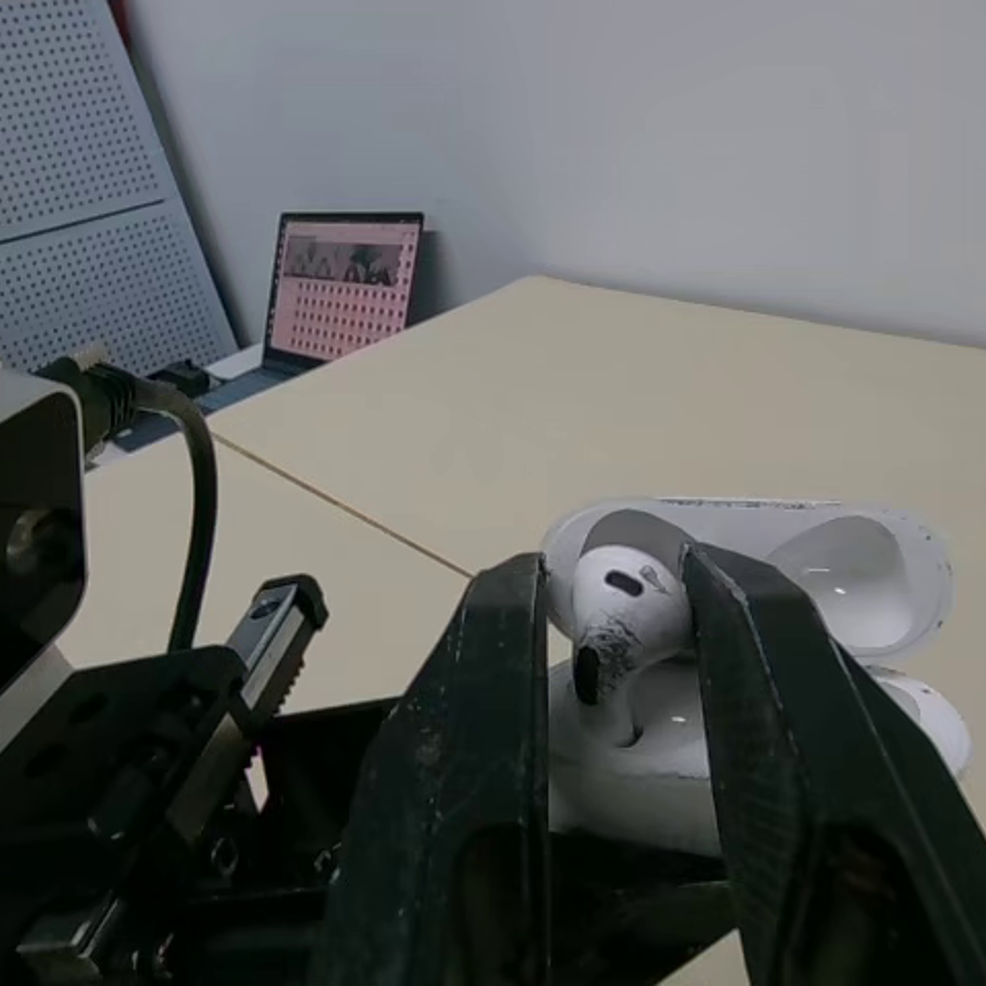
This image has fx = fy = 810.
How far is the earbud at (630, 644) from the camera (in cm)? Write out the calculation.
Real size ≈ 2.3 cm
Edges: (630, 549), (630, 744)
Apparent size = 744 - 549 = 195 px
Depth = focal length · real size / apparent size = 810 · 2.3 / 195 = 9.6 cm
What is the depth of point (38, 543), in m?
0.109
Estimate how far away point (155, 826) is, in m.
0.106
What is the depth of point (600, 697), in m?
0.090
